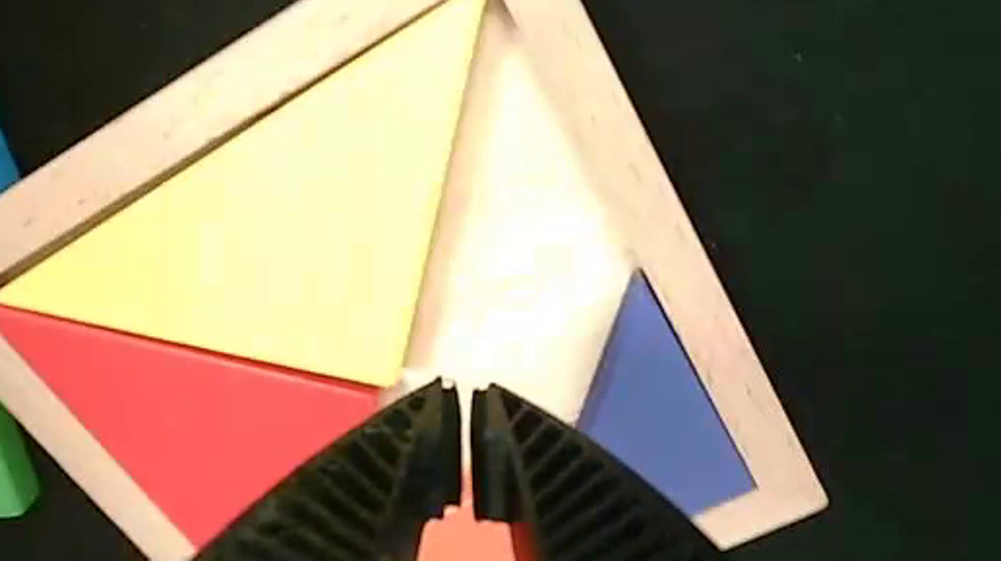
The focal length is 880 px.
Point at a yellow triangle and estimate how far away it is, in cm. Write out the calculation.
Position in the image: (277, 252)
Edges: (237, 137), (394, 379)
Span in pixels = √((394 - 237)² + (379 - 137)²) = 288 px
Physical span ≈ 4.9 cm
Depth = focal length × physical span / span in pixels = 880 × 4.9 / 288 = 15.0 cm
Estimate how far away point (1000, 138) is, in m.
0.147
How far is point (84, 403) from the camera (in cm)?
15.8
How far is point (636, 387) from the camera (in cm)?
16.0
